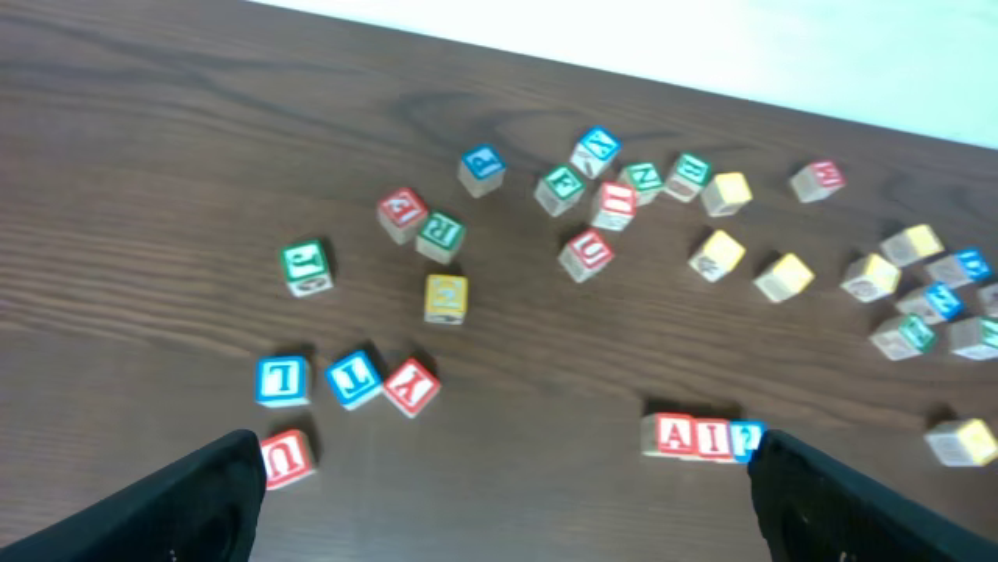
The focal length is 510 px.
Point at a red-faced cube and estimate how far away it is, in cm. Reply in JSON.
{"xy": [414, 384], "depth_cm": 36.5}
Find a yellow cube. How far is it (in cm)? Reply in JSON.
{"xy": [445, 286], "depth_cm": 39.5}
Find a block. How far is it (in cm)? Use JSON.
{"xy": [961, 439], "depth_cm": 42.2}
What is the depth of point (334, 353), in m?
0.392
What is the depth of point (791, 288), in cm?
44.9
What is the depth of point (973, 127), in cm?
57.6
